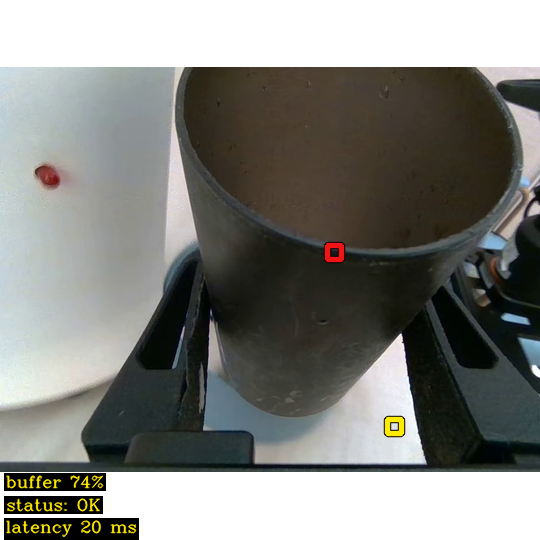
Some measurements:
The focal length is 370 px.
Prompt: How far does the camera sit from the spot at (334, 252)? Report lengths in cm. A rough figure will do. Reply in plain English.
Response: The camera is 7 centimeters from the spot at (334, 252).

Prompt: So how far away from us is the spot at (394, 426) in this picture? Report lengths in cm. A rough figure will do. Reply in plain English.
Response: Around 23 centimeters.

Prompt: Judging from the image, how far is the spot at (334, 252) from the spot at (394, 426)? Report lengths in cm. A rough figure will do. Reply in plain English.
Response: It comes to 20 centimeters.

